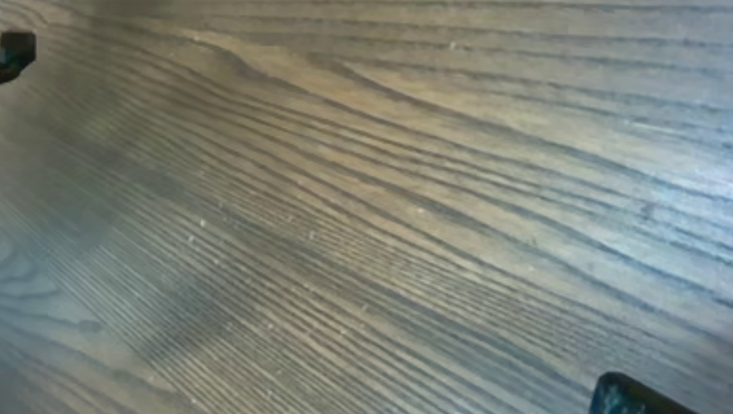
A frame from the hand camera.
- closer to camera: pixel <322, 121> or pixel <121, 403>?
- Pixel <322, 121>.
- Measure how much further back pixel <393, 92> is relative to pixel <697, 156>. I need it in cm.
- 5.3 centimeters.
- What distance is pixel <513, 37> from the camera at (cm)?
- 20.0 centimeters.
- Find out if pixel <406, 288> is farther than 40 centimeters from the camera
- No.
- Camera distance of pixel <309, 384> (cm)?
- 24.3 centimeters.
